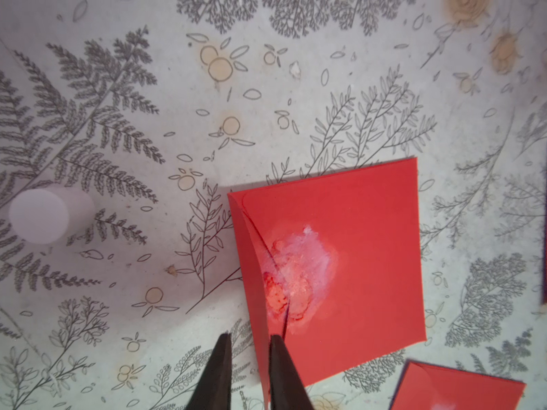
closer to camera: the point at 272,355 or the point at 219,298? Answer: point at 272,355
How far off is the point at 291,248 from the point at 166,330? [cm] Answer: 7.4
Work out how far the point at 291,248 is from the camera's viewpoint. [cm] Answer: 11.7
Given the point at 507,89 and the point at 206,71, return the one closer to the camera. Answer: point at 206,71
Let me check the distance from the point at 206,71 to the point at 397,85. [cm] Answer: 9.6
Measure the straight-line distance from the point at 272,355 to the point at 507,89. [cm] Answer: 17.9
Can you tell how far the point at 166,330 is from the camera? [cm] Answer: 10.9
